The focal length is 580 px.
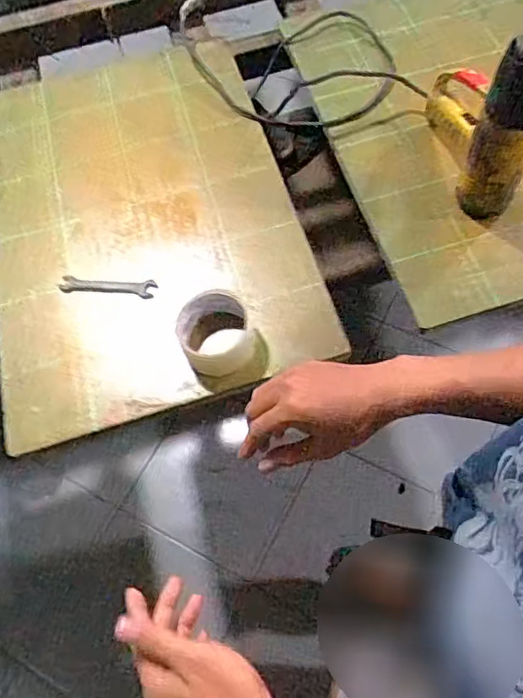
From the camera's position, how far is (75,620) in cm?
159.2

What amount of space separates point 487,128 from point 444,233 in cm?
15.4

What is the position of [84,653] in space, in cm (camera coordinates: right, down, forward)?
(-46.2, 80.0, 156.6)

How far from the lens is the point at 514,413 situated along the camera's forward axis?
18.62 inches

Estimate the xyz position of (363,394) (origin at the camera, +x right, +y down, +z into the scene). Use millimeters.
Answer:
(88, 39, 489)

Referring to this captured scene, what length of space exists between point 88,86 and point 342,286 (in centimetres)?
53.2

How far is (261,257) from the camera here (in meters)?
0.736

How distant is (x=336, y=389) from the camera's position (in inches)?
19.37

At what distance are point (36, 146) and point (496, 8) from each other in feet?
2.408

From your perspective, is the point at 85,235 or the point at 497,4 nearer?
the point at 85,235

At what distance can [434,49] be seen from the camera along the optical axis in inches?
34.78

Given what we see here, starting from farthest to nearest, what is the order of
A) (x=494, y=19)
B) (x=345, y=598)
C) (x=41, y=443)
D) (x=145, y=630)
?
(x=345, y=598) → (x=494, y=19) → (x=41, y=443) → (x=145, y=630)

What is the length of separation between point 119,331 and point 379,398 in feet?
1.182

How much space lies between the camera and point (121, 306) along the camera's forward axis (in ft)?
2.385

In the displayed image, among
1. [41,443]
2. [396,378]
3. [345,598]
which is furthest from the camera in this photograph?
[345,598]

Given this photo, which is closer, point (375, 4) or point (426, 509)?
point (375, 4)

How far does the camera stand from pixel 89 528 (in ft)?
5.354

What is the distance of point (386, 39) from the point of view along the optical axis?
0.882 m

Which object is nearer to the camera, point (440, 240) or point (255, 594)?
point (440, 240)

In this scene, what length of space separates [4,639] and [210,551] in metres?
0.571

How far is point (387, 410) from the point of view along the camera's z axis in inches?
19.19

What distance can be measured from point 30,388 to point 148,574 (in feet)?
3.162

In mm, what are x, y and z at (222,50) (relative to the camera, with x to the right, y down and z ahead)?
(-62, -479, 918)
